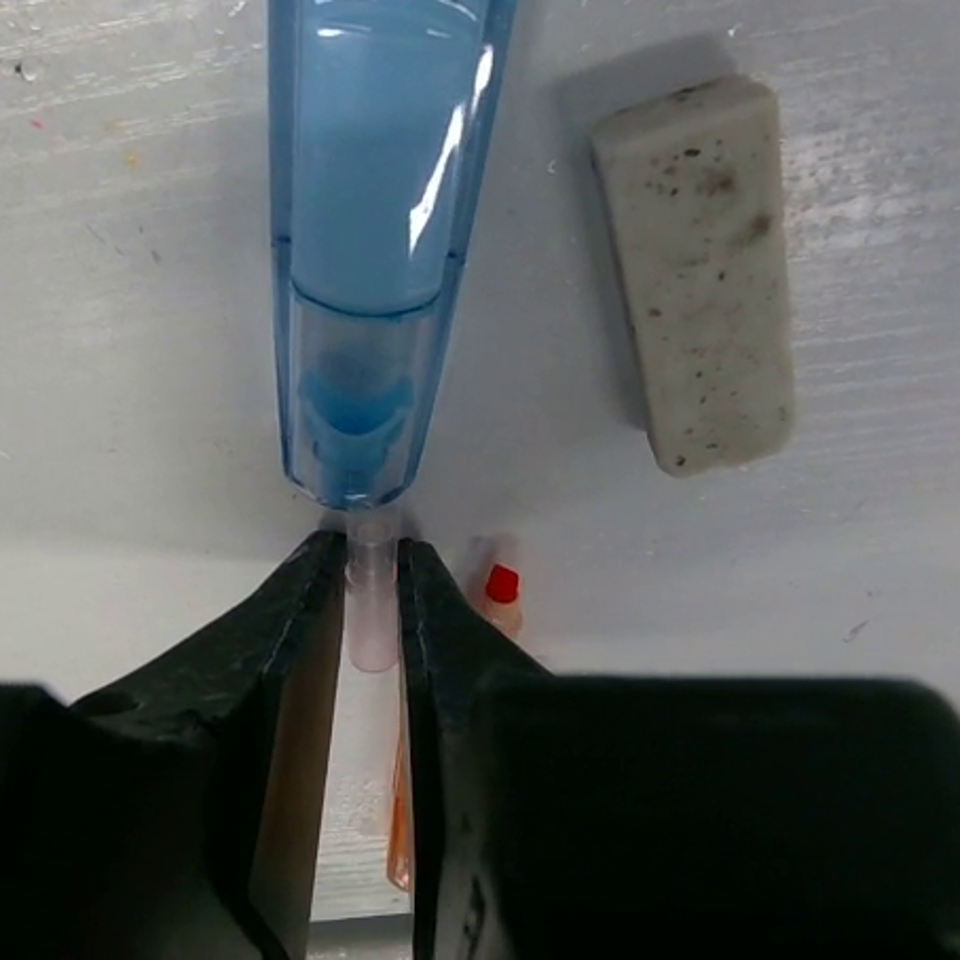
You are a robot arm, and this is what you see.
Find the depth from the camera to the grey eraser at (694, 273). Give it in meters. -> ~0.108m
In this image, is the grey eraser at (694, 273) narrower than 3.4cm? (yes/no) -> Yes
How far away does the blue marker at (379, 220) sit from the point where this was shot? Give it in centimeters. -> ~10.1cm
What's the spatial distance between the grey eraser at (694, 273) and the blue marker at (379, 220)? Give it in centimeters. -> ~4.2cm
